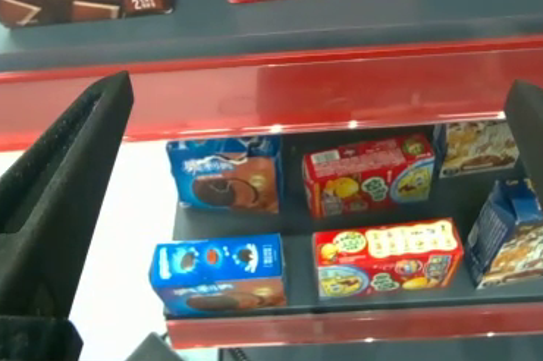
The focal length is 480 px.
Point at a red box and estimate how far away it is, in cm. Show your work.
Location: (376, 260)
Endpoints: (317, 266), (463, 250)
Size in the image = √((463 − 317)² + (266 − 250)²) = 147 px
Actual size ≈ 15.5 cm
Distance = focal length × actual size / size in the image = 480 × 15.5 / 147 = 50.6 cm
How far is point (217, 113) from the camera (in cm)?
26.2
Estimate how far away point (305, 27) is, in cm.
25.7
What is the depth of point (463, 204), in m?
0.60
